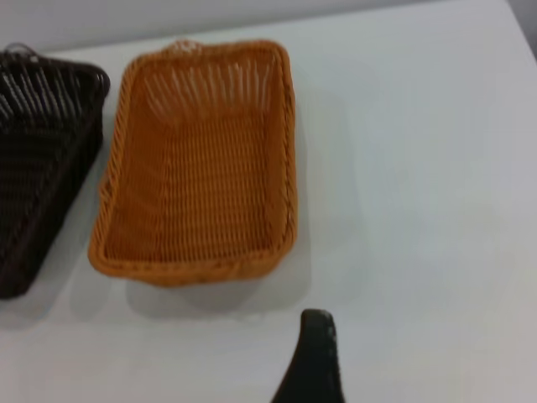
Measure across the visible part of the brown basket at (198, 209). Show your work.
Physical span ≈ 19.8 cm
Opposite edges: (107, 164), (294, 162)
Apparent span = √((294 - 107)² + (164 - 162)²) = 187 px
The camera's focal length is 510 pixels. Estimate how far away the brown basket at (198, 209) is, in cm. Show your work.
Distance from the camera = focal length · physical span / apparent span = 510 · 19.8 / 187 = 54.0 cm
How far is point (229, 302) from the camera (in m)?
0.53
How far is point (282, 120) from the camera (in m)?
0.54
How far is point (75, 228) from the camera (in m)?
0.60
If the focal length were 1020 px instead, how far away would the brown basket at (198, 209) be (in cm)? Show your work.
Distance from the camera = focal length · physical span / apparent span = 1020 · 19.8 / 187 = 108.0 cm
